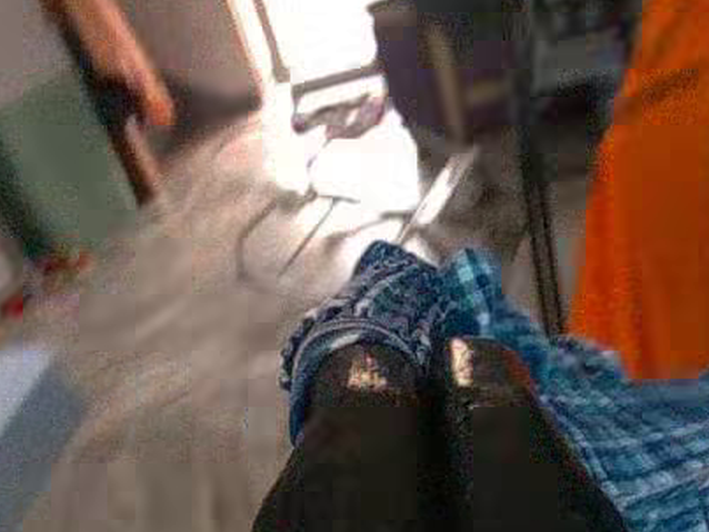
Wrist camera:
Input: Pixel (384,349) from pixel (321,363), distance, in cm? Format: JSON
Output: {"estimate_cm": 0.8}
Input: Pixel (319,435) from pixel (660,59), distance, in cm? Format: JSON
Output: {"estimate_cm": 63.7}
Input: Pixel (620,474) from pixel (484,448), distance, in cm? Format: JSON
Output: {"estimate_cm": 6.2}
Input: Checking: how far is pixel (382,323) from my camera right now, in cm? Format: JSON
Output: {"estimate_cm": 9.7}
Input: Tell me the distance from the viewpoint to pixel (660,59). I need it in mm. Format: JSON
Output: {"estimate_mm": 616}
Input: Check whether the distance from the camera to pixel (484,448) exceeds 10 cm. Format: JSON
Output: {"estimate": false}
